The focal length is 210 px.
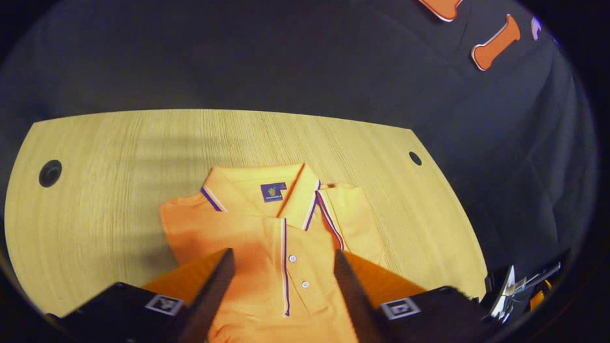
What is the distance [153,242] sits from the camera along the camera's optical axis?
0.195 meters

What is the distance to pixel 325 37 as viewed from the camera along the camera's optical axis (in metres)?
0.294

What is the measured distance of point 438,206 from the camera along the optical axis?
0.477 metres

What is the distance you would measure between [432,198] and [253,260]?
0.487 metres

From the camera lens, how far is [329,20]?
259mm

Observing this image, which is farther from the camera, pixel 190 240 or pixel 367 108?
pixel 367 108

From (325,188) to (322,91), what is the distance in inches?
9.70

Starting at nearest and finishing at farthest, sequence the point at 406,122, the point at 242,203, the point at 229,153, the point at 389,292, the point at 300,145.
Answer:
the point at 389,292 → the point at 242,203 → the point at 229,153 → the point at 300,145 → the point at 406,122

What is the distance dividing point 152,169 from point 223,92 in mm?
211

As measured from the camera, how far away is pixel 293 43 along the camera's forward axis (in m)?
0.295

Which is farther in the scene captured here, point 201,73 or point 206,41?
point 201,73

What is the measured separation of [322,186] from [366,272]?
24.8cm

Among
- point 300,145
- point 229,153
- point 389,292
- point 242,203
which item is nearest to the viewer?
point 389,292

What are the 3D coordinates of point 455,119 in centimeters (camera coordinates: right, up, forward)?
(64.3, 24.3, 68.4)

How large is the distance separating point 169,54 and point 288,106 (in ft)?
0.938

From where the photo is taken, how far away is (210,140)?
1.085ft

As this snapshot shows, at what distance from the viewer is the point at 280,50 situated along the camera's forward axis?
304 mm

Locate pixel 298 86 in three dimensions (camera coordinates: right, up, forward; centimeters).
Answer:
(-1.1, 20.0, 40.0)

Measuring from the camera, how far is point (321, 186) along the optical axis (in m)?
0.360

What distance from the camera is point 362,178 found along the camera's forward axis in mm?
418

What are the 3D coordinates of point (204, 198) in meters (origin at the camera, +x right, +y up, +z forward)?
(-0.137, -0.043, 0.260)

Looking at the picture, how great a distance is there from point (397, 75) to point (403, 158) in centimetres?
25.8

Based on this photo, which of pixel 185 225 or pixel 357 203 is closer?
pixel 185 225
